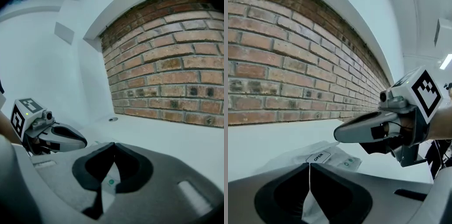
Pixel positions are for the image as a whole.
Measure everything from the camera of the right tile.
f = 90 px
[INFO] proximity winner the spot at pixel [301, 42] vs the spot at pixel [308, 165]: spot at pixel [308, 165]
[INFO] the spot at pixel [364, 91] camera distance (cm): 108.3
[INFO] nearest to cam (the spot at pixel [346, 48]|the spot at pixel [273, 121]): spot at pixel [273, 121]
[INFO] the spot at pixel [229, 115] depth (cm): 18.6
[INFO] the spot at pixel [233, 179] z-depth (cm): 7.3
